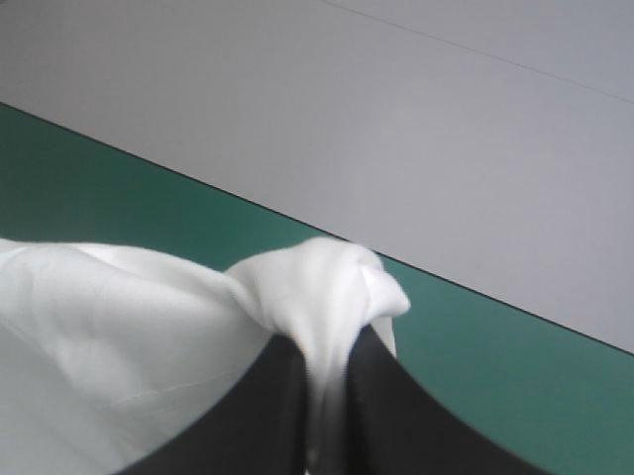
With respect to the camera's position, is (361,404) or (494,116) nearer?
(361,404)

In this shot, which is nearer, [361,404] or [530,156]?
[361,404]

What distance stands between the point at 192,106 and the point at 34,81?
14.7cm

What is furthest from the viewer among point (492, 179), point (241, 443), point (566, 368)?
point (492, 179)

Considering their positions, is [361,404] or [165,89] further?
[165,89]

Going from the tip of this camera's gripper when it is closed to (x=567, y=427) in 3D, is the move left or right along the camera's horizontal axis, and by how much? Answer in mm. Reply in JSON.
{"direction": "right", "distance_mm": 165}

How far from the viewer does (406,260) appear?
15.58 inches

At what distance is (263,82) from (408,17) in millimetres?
212

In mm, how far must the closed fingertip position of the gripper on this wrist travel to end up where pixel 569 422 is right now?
287

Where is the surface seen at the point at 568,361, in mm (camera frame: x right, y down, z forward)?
(182, 107, 357)

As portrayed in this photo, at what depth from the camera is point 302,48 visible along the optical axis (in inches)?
21.29

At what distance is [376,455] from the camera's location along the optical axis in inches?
2.47

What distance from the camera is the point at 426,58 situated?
0.543 meters

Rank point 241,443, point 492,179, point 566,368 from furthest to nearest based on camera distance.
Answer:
point 492,179 → point 566,368 → point 241,443

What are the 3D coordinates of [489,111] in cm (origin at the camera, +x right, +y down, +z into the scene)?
(18.2, -10.8, 51.6)

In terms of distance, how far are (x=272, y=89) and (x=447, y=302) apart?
27.1 centimetres

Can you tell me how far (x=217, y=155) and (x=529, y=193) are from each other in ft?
0.949

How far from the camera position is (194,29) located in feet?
1.766

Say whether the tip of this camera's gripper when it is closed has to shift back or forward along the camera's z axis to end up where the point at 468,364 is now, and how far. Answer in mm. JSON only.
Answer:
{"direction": "forward", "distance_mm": 224}

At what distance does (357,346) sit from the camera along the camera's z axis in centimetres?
9.7

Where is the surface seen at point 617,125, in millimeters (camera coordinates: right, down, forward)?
(317, -94, 520)

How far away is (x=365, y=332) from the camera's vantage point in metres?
0.103

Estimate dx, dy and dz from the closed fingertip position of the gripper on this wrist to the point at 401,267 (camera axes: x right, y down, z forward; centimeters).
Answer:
(6.7, 1.0, 26.8)

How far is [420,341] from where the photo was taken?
0.352 m

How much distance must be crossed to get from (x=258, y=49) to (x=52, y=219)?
0.908 ft

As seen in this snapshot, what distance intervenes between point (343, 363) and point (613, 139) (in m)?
0.529

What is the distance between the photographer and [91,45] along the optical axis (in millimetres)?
502
